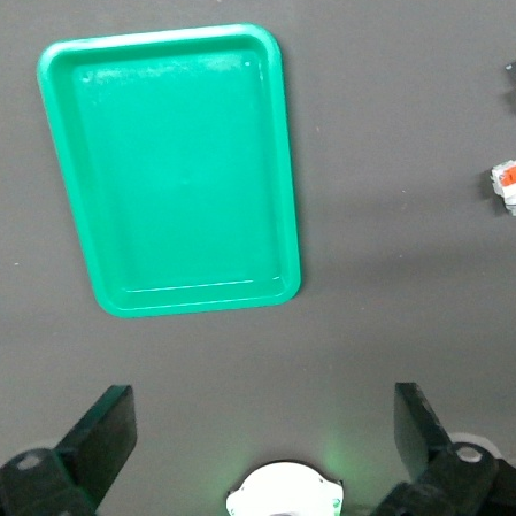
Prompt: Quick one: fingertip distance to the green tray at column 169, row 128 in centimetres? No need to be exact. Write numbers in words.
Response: Forty-three centimetres

